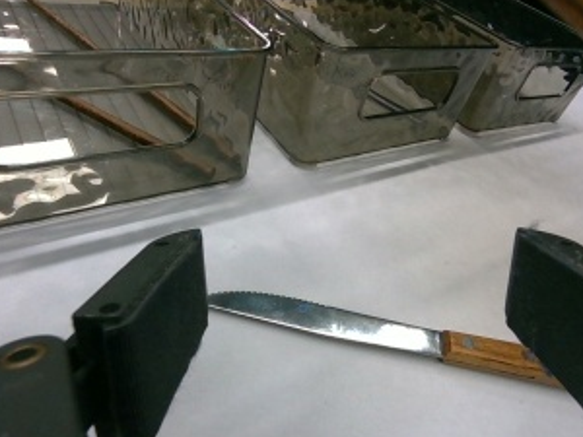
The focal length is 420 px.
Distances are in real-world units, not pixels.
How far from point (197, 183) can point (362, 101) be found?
10.6 cm

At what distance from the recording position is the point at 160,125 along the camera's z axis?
26.0cm

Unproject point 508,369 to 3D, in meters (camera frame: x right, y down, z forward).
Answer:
(0.093, 0.065, 0.173)

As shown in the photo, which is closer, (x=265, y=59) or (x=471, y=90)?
(x=265, y=59)

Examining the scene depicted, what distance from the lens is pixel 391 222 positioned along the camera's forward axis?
0.24m

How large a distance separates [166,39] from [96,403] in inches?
11.33

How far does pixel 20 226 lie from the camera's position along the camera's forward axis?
0.19 m

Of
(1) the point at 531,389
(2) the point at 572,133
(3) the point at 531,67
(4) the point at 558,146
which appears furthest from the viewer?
(2) the point at 572,133

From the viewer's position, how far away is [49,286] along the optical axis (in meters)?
0.17

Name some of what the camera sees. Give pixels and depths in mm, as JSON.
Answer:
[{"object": "knife", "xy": [370, 331], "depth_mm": 179}]

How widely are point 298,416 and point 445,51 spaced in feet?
0.73

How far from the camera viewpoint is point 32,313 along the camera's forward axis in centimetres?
16.1

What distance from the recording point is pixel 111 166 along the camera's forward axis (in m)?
0.19

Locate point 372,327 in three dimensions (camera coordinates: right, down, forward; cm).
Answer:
(3.5, 4.7, 18.0)

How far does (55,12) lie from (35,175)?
241 millimetres

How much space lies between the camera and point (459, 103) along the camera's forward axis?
303 millimetres

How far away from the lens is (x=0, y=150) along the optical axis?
0.22 metres

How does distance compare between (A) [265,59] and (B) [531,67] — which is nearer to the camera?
(A) [265,59]
